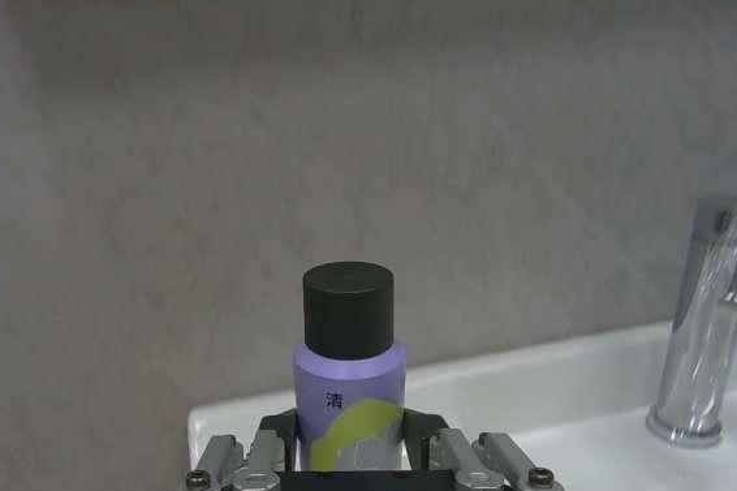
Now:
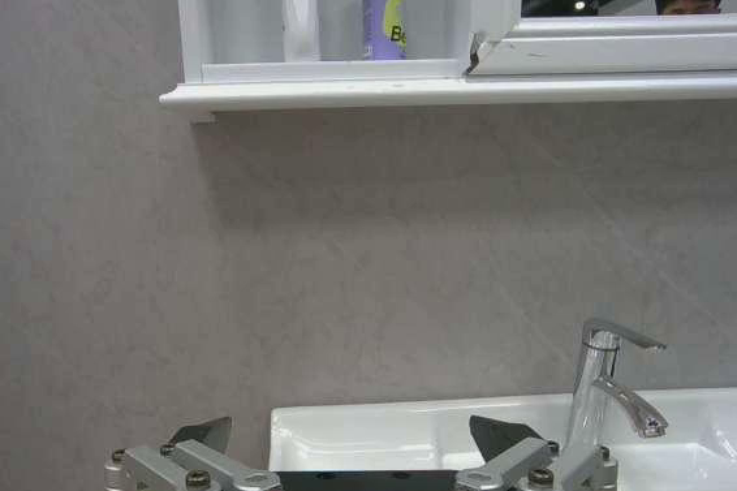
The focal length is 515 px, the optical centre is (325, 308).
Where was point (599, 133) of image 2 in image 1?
out of view
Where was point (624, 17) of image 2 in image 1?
out of view
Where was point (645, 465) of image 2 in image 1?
out of view
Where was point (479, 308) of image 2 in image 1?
[512, 205]
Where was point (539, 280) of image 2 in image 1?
[602, 150]
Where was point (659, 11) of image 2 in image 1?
out of view
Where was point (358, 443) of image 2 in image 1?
hidden
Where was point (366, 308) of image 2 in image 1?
[329, 221]
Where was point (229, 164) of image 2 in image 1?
out of view
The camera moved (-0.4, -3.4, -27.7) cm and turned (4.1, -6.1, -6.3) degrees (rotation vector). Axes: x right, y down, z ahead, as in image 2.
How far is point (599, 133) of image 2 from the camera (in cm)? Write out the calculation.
In image 1: out of view, so can't triangulate
Depth ≈ 62.1 cm
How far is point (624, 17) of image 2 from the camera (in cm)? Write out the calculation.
In image 1: out of view, so can't triangulate
Depth ≈ 49.2 cm
